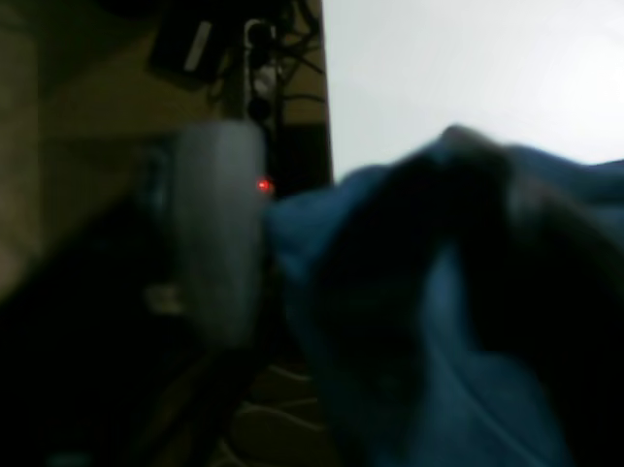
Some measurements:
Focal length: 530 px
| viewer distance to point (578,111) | 6.6 inches. |
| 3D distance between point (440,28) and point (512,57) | 1.0 inches. |
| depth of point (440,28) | 6.8 inches. |
